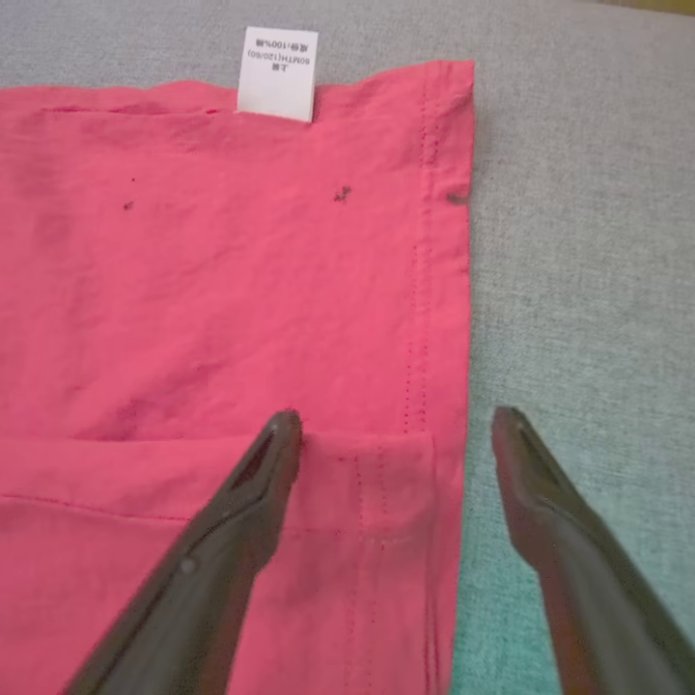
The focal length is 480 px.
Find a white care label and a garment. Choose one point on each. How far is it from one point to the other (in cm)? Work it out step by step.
White care label: pixel (276, 72), depth ~ 16.5 cm
Garment: pixel (107, 289), depth ~ 14.7 cm
Difference across the image ~ 9.3 cm
Depth difference = 16.5 - 14.7 = 1.8 cm
Total distance = sqrt(difference across the image**2 + depth difference**2) = sqrt(9.3**2 + 1.8**2) = 9.5 cm
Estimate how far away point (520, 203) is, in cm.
16.0
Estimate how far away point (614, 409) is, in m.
0.135
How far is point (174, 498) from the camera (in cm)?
11.1
